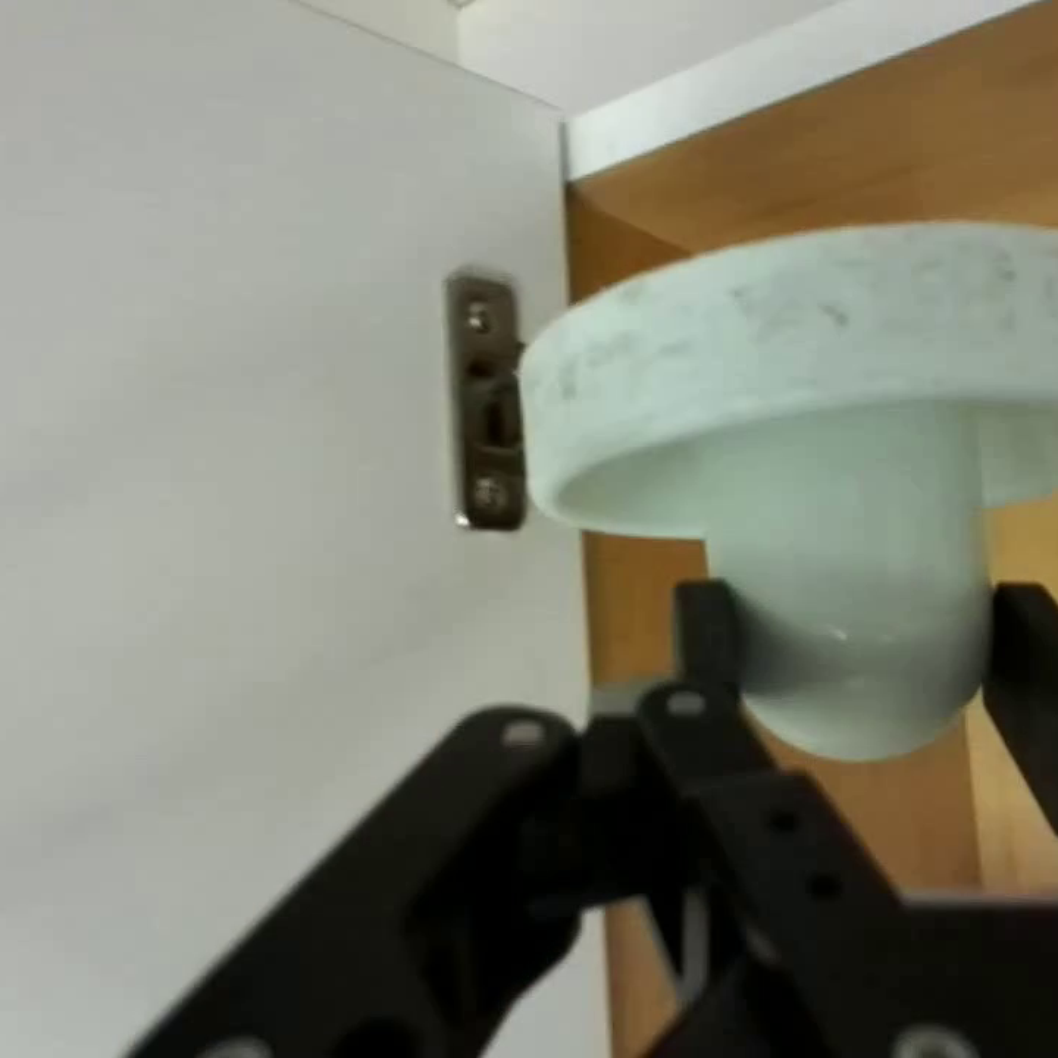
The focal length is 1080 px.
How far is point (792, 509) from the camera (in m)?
0.151
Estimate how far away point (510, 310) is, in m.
0.280
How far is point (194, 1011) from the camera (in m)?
0.081
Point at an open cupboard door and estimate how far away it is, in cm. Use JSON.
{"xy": [155, 516], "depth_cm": 21.0}
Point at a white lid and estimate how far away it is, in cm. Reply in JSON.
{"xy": [844, 315], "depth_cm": 13.1}
